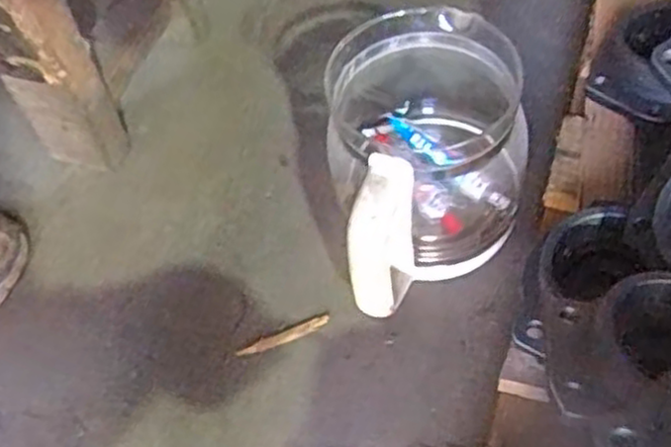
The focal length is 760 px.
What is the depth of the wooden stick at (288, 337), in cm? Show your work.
Edges: (236, 356), (330, 318)
True size ~ 8.3 cm
Size in pixels = sqrt((330 - 236)**2 + (356 - 318)**2) = 101 px
Distance from the camera = focal length * true size / size in pixels = 760 * 8.3 / 101 = 62.5 cm
